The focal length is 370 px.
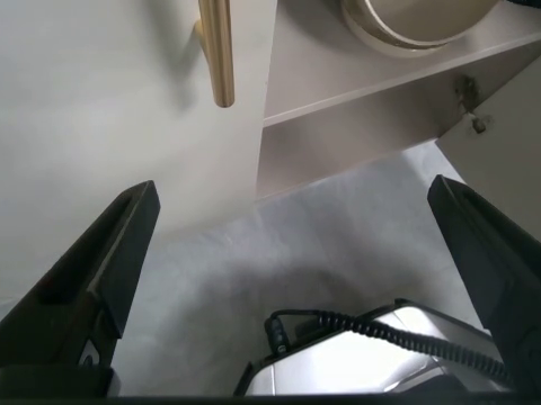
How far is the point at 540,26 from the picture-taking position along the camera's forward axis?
15.92 inches

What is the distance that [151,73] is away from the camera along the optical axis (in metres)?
0.204

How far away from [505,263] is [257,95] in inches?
8.74

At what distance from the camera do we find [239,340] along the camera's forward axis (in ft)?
2.205

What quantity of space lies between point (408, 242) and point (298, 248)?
0.227 metres

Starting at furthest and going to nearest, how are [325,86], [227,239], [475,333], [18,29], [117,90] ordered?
[227,239] → [475,333] → [325,86] → [117,90] → [18,29]

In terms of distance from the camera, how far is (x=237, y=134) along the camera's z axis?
12.67 inches

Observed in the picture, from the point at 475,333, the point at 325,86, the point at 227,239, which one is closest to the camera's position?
the point at 325,86

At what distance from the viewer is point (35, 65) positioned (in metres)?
0.167

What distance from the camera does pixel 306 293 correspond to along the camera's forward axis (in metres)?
0.703

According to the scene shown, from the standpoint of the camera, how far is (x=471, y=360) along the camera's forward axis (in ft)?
1.557

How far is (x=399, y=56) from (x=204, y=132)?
0.736 feet

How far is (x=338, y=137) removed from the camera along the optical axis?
0.639 m

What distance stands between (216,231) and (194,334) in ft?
0.641

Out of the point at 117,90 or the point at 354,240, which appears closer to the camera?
the point at 117,90

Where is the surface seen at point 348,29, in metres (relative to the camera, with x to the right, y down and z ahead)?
(0.081, -0.178, 0.380)

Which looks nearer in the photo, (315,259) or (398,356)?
(398,356)

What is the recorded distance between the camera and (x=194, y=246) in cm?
70.1

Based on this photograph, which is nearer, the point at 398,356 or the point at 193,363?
the point at 398,356

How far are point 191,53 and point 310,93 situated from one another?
7.01 inches

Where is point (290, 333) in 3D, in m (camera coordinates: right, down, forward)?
(0.027, 0.179, 0.497)

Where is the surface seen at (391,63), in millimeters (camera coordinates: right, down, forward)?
(124, -142, 377)

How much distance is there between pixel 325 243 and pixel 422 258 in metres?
0.200
